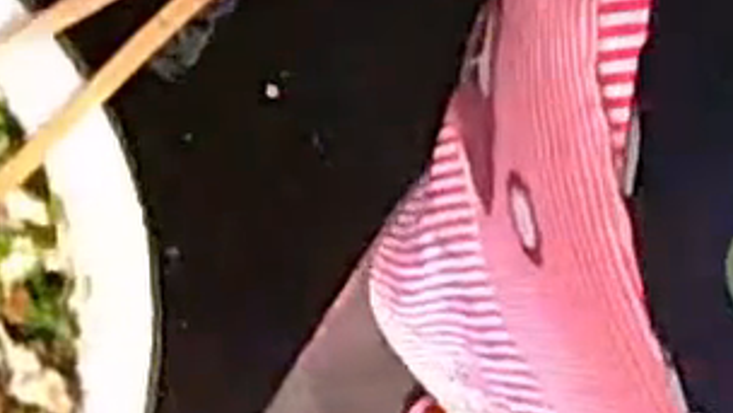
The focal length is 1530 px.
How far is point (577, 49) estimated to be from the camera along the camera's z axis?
0.378 m

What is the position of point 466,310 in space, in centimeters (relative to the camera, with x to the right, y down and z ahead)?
(3.8, 3.9, 58.4)

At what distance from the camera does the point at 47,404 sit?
1.556 feet

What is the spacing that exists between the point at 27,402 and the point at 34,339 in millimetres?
19

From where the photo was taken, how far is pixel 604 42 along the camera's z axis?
36.8cm

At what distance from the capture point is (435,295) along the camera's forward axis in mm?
620

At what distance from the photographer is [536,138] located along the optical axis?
0.412 meters

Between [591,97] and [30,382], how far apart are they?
0.675 ft

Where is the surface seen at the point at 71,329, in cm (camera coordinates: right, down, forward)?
(-9.3, 3.9, 48.3)

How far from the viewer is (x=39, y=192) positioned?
48.3 centimetres

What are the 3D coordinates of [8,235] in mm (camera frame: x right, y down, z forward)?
(-112, 9, 478)

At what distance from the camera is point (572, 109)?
15.07 inches

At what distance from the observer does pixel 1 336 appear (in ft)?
1.563

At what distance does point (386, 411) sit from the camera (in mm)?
1302
